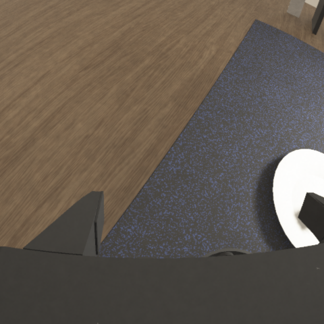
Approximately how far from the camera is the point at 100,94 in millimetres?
1372

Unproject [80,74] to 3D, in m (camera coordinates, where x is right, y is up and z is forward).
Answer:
(-0.515, 0.572, 1.459)

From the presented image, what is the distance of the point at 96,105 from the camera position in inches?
52.00

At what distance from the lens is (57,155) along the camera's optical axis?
3.705ft

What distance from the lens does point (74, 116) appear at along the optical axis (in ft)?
4.160

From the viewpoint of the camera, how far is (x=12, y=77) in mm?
1426

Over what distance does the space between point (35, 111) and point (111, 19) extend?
120.3cm

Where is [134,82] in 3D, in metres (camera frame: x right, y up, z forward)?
(-0.160, 0.487, 1.444)

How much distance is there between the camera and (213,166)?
34.1 centimetres

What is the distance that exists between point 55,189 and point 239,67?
919 mm

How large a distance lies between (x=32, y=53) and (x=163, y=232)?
1.879 m

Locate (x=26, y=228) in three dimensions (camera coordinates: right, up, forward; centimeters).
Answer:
(-58.1, -29.4, 92.3)

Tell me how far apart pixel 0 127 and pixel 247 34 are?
1.329 meters

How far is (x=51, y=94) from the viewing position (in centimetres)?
134.7

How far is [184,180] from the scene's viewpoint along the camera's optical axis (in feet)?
1.067

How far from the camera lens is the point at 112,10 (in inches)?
79.07

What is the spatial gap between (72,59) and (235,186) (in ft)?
5.269
